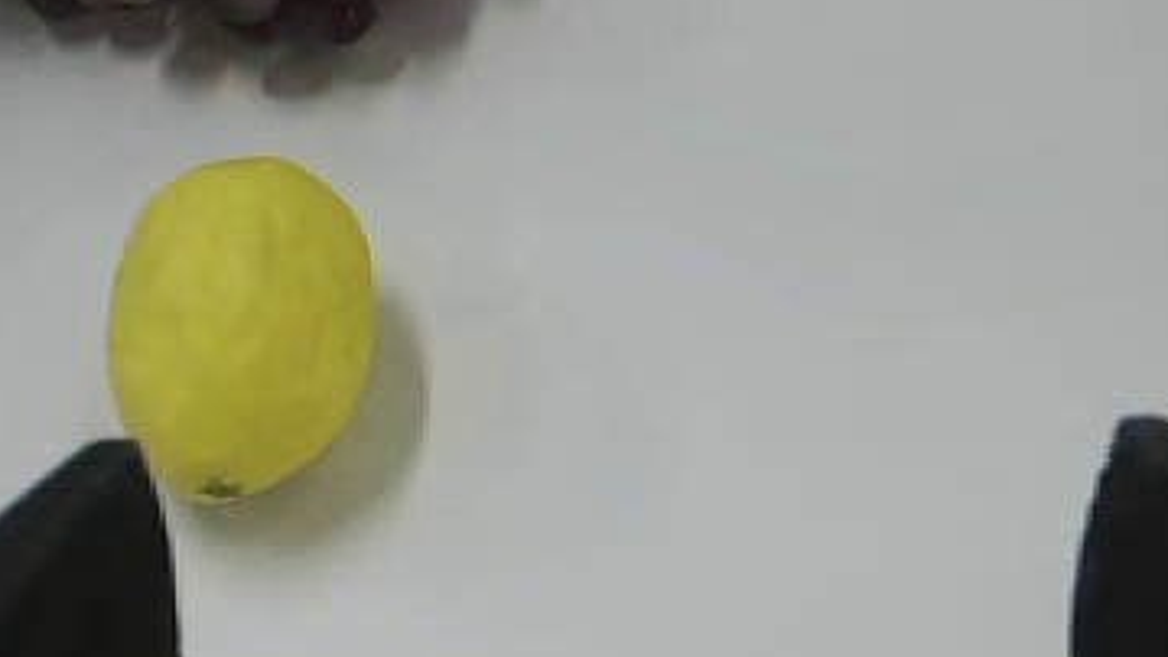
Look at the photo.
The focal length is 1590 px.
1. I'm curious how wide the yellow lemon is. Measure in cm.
In reality, the yellow lemon is 5.5 cm wide.
